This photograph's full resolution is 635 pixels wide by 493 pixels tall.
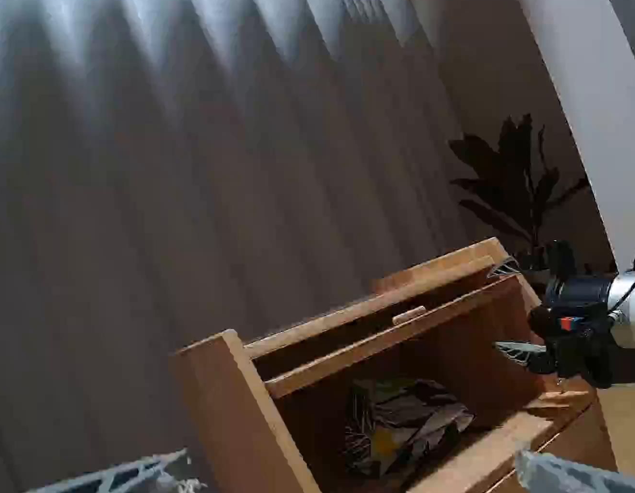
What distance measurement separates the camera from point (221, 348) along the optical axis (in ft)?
1.44

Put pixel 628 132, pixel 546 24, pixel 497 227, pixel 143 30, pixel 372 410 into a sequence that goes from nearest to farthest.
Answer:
pixel 372 410
pixel 628 132
pixel 546 24
pixel 143 30
pixel 497 227

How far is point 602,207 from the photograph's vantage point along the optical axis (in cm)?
111.3

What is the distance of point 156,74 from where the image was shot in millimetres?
1448

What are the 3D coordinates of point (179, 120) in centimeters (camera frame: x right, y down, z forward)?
(-40.6, -37.4, 143.7)

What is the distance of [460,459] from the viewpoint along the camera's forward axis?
0.48 m

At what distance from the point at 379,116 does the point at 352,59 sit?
0.823ft

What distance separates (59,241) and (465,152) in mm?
1288

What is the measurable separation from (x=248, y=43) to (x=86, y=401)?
122.6 cm

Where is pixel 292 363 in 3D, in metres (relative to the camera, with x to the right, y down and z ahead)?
(-0.026, 0.111, 0.449)

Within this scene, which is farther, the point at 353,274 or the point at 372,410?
the point at 353,274

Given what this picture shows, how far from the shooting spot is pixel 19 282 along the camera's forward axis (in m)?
1.08

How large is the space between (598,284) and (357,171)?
1.30m

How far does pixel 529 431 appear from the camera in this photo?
48.5 cm

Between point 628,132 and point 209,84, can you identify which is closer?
point 628,132

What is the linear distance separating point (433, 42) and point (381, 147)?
712mm

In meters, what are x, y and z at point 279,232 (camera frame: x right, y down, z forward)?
(-0.119, -0.050, 1.463)

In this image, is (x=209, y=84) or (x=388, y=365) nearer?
(x=388, y=365)

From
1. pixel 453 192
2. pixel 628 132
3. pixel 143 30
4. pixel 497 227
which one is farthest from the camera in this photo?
pixel 453 192

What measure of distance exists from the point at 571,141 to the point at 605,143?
2.109 feet

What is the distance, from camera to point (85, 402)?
1.06 m

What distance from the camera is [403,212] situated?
173.7 cm

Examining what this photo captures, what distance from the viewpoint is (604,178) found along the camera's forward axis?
3.606 ft
